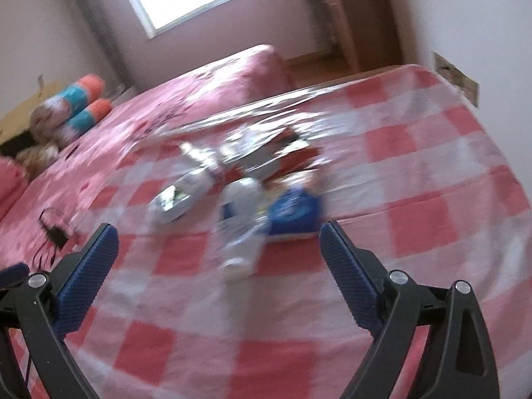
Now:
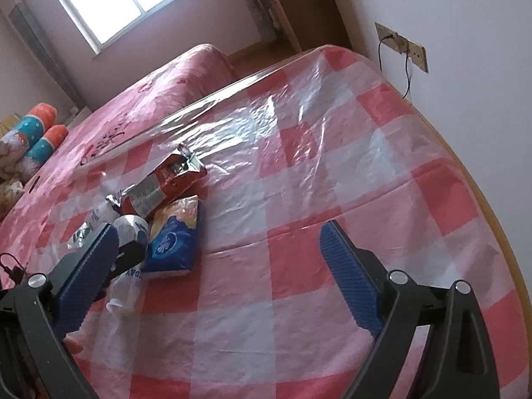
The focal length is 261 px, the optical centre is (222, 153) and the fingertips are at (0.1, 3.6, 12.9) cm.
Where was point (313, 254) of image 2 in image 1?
[425, 223]
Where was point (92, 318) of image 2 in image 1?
[181, 284]
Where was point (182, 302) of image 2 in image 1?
[306, 263]
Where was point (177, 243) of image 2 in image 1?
[303, 208]
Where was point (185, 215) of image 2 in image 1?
[310, 184]
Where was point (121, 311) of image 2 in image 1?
[236, 272]
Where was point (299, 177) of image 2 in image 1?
[406, 165]
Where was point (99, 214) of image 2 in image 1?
[195, 179]
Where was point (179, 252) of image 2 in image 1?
[306, 216]
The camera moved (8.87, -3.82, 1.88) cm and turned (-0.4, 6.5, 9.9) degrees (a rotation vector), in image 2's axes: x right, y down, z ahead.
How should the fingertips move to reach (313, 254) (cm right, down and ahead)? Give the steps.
In image 1: (425, 223)
Lens distortion: too large to triangulate
Estimated depth: about 15.2 cm
Right of the camera: about 5.9 cm
Down from the camera: about 6.5 cm
Offset = (right, down, depth) - fingertips = (5.9, 6.5, 15.2) - (0.1, 3.6, 12.9) = (5.8, 2.9, 2.3) cm
Between the fingers? no
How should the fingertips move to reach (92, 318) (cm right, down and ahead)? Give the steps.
In image 1: (181, 284)
Lens distortion: too large to triangulate
Estimated depth: about 19.7 cm
Right of the camera: about -13.0 cm
Down from the camera: about 16.4 cm
Offset = (right, down, depth) - fingertips = (-13.0, 16.4, 19.7) - (0.1, 3.6, 12.9) = (-13.1, 12.8, 6.8) cm
Between the fingers? no
